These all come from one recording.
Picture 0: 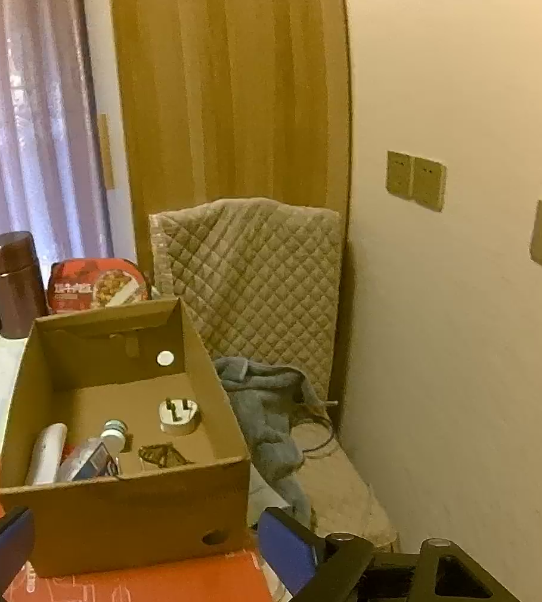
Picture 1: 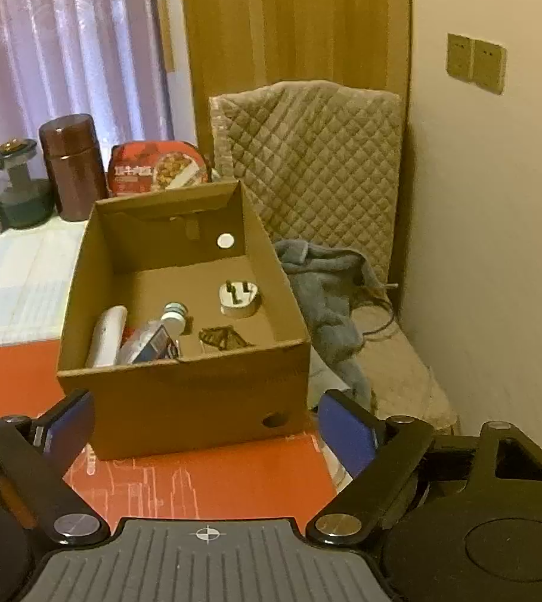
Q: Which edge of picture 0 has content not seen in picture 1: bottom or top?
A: top
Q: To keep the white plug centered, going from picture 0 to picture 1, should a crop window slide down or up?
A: up
